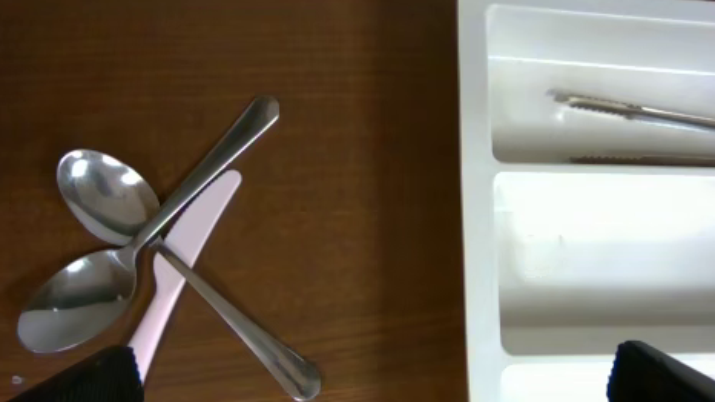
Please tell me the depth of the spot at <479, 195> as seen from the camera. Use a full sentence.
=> Along the camera's viewing axis, the spot at <479, 195> is 263 millimetres out.
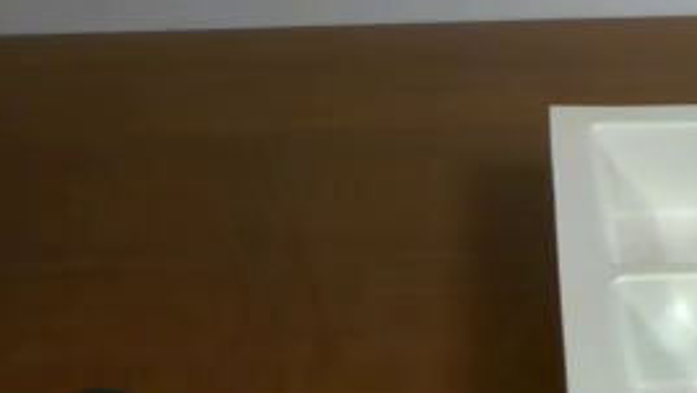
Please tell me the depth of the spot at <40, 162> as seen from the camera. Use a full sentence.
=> Along the camera's viewing axis, the spot at <40, 162> is 518 millimetres out.
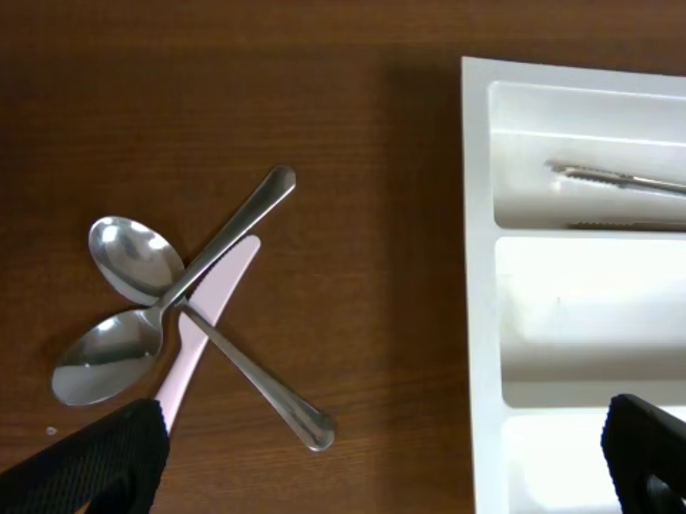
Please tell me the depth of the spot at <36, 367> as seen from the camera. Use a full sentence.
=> Along the camera's viewing axis, the spot at <36, 367> is 293 millimetres out.
